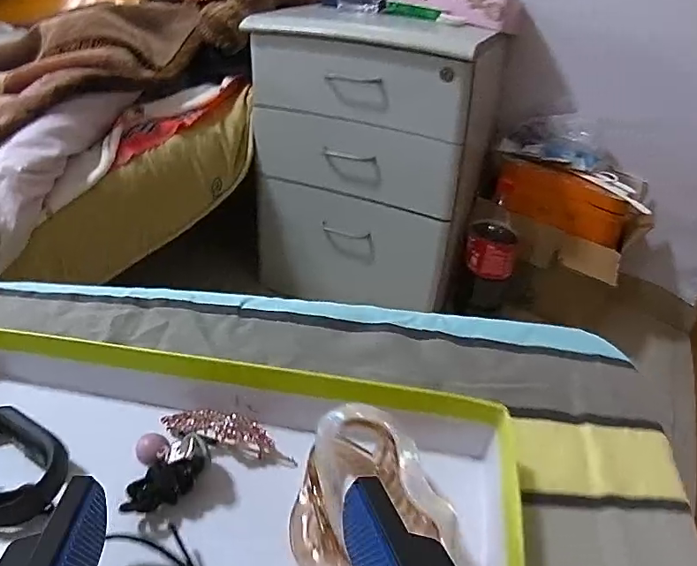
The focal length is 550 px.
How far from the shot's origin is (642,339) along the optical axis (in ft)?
3.890

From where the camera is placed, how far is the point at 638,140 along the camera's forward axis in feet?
3.659

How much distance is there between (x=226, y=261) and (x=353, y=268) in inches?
13.04

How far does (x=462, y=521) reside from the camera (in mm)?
212

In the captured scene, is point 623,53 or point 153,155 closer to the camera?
point 153,155

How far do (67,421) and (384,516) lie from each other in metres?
0.190

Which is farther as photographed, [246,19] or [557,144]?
[557,144]

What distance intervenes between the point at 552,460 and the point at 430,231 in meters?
0.733

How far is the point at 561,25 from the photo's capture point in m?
1.072

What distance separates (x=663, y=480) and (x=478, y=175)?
35.60 inches

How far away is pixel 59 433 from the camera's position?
22.1 cm

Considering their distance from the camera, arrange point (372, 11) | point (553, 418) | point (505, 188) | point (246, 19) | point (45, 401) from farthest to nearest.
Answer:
point (505, 188)
point (372, 11)
point (246, 19)
point (553, 418)
point (45, 401)

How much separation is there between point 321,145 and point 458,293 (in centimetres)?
40.8

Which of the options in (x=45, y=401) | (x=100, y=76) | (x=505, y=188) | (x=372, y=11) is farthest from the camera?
(x=505, y=188)

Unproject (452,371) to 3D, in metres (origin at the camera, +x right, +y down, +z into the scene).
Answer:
(0.057, 0.046, 0.287)

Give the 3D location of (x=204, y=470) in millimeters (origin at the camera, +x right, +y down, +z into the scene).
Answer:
(-59, 78, 212)

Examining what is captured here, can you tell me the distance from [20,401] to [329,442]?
0.161 m

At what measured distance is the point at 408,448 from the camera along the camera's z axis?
7.82 inches

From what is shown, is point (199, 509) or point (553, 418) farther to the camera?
point (553, 418)

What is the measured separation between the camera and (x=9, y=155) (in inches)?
23.67

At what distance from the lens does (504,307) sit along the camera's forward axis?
117.3cm

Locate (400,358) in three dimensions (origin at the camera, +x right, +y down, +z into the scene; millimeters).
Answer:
(29, 40, 291)

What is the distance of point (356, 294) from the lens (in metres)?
1.092
